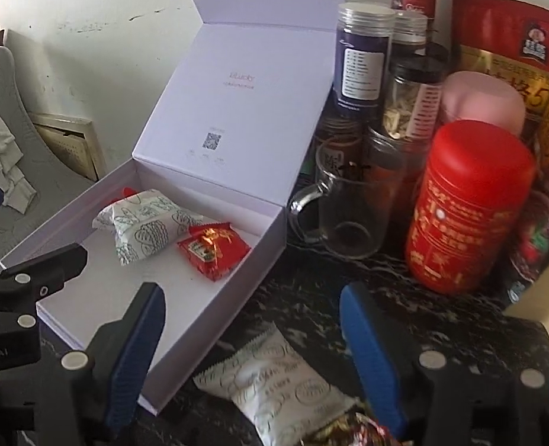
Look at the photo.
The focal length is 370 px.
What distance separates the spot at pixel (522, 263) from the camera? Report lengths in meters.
about 0.292m
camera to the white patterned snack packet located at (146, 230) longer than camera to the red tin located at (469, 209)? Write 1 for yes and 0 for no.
1
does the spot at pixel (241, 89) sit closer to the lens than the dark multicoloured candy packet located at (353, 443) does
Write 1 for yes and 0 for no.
0
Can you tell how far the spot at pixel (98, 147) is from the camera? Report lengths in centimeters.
about 91.8cm
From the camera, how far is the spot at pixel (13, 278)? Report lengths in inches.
about 4.9in
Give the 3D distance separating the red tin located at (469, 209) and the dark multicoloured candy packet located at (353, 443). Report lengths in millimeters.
about 198mm
